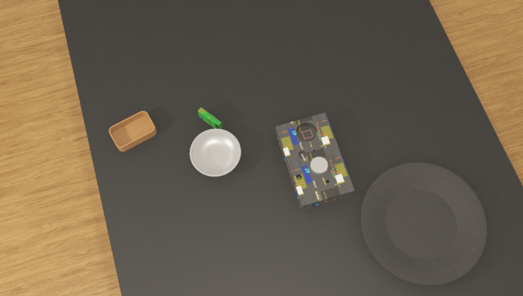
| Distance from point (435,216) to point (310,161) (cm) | 26.2 |
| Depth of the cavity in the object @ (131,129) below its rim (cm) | 2.0 |
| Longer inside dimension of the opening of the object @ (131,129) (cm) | 8.1 |
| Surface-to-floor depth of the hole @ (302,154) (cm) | 0.7 |
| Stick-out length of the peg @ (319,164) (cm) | 1.2 |
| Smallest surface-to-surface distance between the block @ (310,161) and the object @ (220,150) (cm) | 8.0 |
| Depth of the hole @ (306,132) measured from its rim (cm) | 1.6 |
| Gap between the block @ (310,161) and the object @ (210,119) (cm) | 10.8 |
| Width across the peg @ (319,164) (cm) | 3.4 |
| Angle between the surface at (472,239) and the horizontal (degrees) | 20 |
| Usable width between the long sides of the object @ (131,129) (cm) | 4.8 |
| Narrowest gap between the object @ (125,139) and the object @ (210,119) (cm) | 9.2 |
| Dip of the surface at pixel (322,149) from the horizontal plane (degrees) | 0 |
